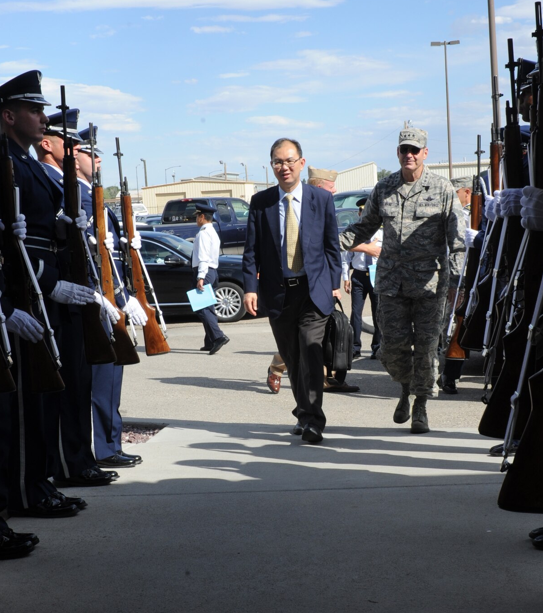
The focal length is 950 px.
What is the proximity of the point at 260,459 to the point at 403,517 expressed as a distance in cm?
178

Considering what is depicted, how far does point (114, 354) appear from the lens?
570cm

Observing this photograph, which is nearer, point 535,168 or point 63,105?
point 535,168

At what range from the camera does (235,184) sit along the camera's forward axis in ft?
179

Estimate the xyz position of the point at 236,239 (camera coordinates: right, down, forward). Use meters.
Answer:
(-0.88, -1.65, 23.46)

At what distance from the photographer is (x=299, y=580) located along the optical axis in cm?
406

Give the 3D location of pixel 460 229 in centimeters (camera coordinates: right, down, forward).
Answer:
(146, -59, 730)

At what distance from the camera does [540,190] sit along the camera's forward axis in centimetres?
330

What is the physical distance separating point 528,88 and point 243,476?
2956 millimetres

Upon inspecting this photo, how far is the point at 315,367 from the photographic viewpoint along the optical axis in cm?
710

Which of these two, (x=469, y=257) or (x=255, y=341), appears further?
(x=255, y=341)

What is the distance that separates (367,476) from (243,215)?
2062cm

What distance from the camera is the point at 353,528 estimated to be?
4788 mm

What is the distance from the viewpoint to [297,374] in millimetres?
7204

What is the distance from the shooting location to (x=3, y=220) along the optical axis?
4.84 metres

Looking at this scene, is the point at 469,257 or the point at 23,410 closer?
the point at 23,410

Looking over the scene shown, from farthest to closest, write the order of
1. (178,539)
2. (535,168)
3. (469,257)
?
(469,257) > (178,539) > (535,168)

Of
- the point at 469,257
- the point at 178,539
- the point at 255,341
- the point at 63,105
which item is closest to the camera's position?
the point at 178,539

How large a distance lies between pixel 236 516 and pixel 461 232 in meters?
3.23

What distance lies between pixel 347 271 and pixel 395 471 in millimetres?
5667

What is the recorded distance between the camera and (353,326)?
11.7 metres

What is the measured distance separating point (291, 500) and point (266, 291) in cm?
230

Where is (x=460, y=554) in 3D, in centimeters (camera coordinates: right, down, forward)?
(86, 113, 435)
